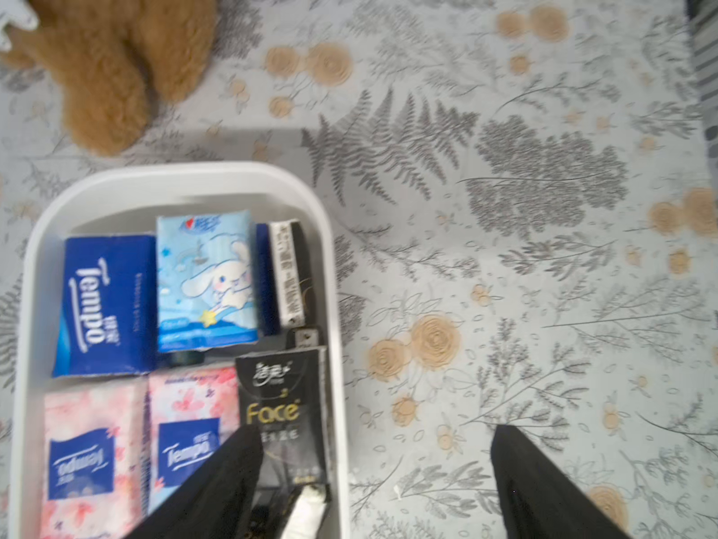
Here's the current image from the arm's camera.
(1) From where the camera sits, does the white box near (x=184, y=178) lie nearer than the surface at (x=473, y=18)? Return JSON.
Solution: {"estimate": true}
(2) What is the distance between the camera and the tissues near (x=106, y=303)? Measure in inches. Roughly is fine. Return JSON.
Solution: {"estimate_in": 7}
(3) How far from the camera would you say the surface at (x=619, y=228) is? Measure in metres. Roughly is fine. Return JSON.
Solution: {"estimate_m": 0.25}
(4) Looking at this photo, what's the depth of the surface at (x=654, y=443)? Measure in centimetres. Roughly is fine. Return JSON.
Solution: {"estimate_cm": 23}
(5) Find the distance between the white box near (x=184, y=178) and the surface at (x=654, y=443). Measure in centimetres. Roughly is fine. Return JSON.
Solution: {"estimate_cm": 39}
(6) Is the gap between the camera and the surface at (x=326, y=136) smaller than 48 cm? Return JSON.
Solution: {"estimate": true}
